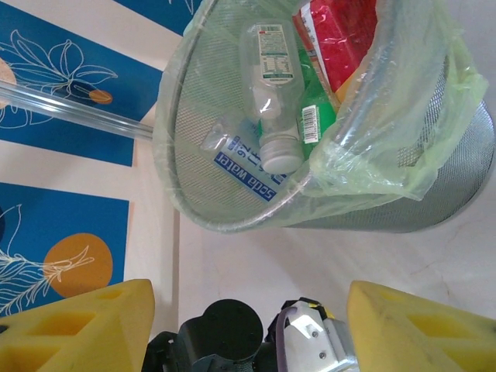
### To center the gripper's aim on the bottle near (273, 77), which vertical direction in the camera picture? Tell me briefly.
Head up to aim at the bottle near (273, 77).

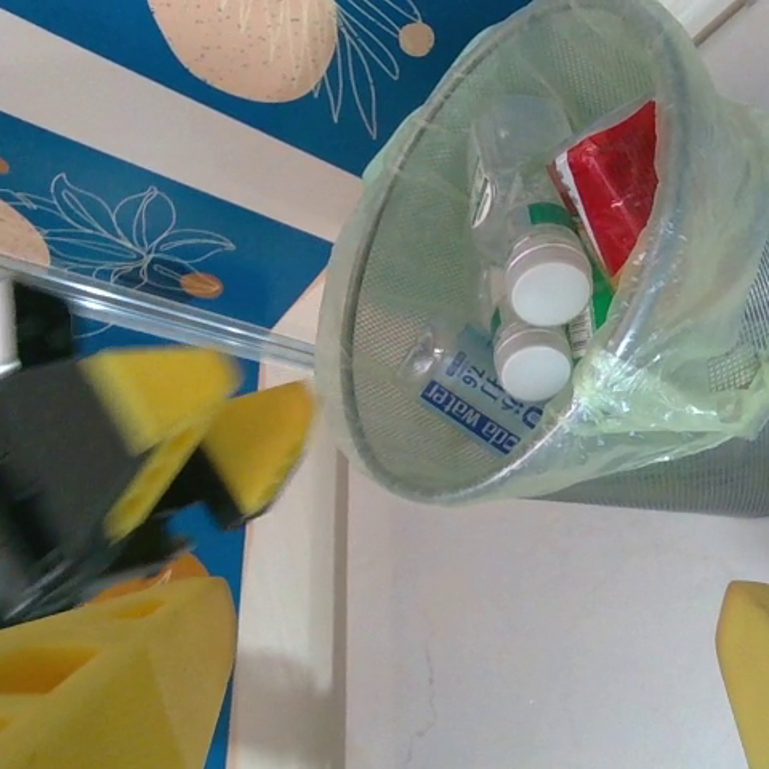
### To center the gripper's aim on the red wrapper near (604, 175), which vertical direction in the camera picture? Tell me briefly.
Head up to aim at the red wrapper near (604, 175).

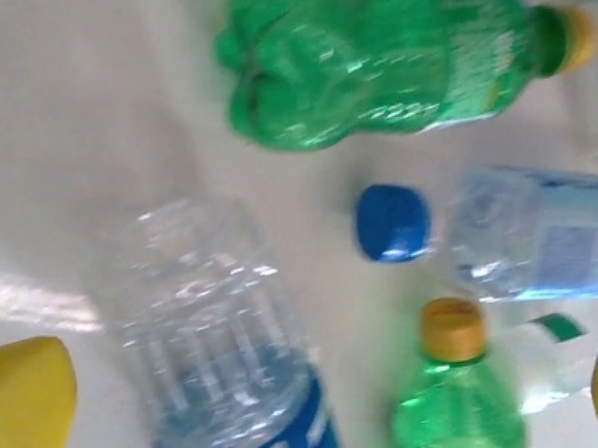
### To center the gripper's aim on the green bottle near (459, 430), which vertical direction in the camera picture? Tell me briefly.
Head down to aim at the green bottle near (459, 430).

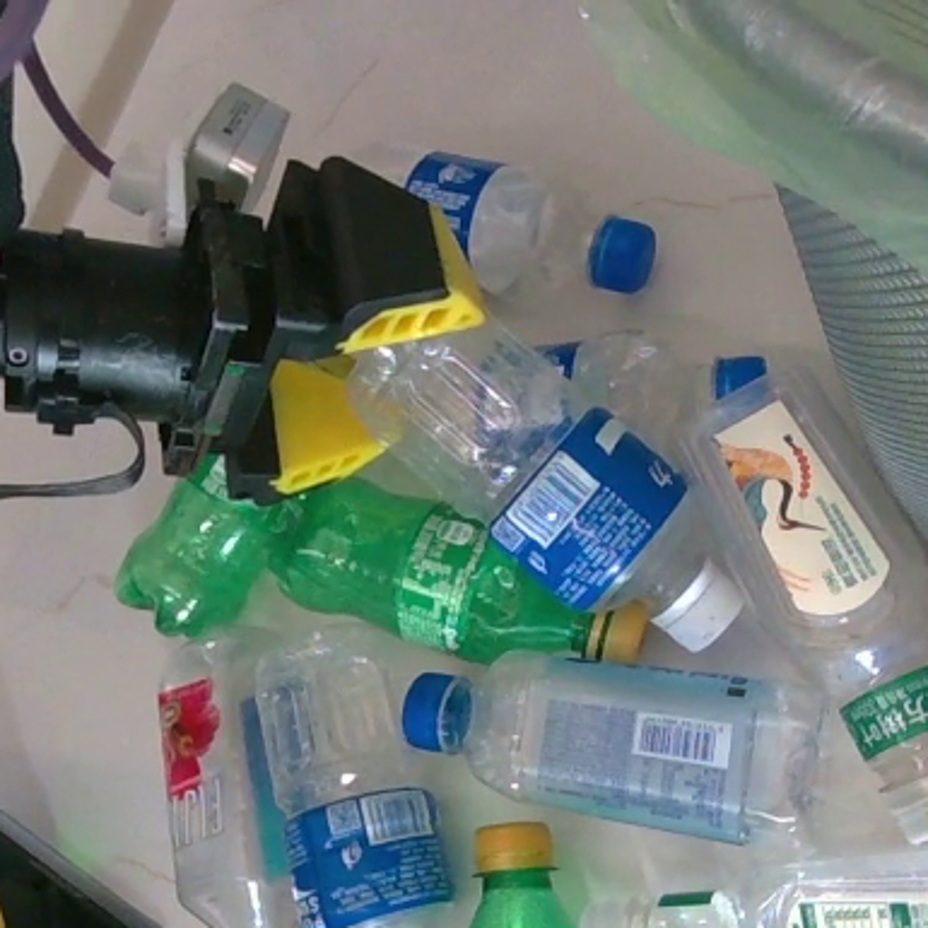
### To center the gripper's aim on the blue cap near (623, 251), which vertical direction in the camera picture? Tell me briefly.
Head up to aim at the blue cap near (623, 251).

